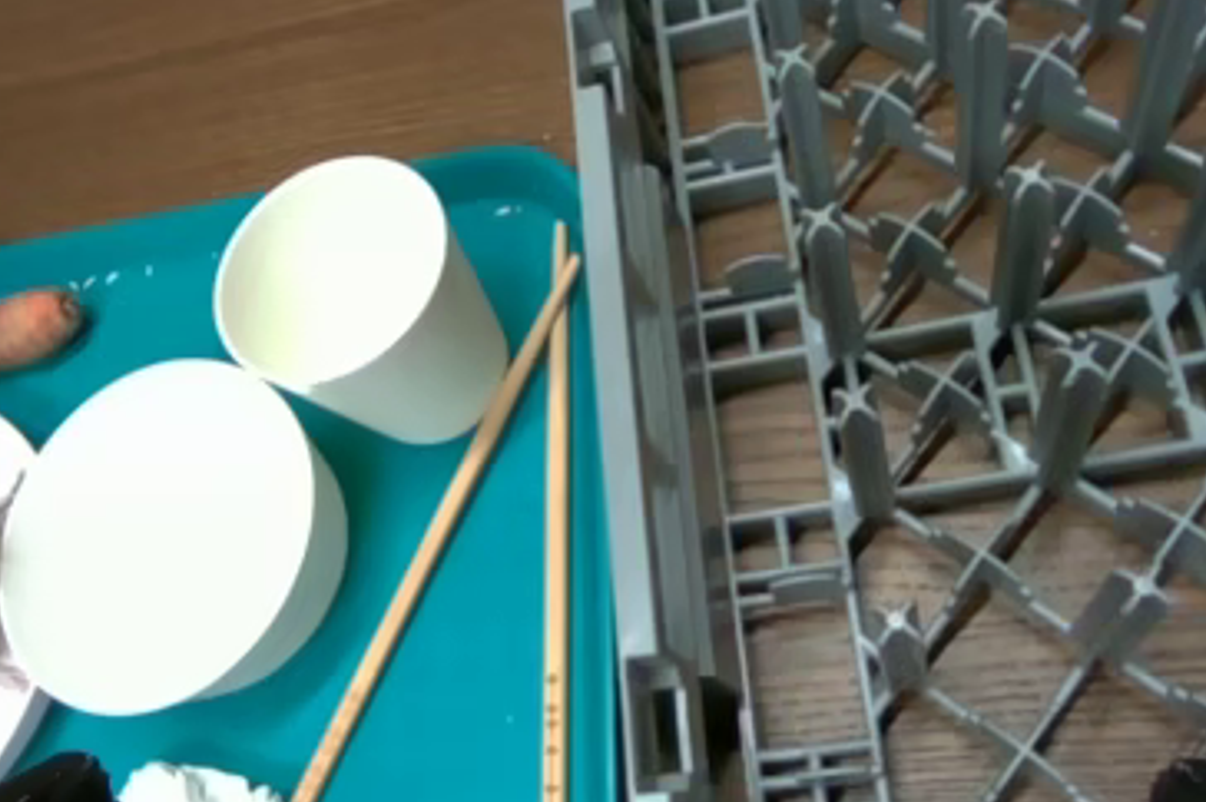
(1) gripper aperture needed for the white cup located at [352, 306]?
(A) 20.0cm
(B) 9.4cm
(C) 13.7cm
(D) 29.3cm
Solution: (B) 9.4cm
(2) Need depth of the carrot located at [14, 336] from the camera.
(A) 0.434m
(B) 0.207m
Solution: (A) 0.434m
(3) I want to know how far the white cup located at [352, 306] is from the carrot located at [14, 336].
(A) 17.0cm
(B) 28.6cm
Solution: (A) 17.0cm
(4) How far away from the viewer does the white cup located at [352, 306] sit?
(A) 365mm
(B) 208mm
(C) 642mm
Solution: (A) 365mm
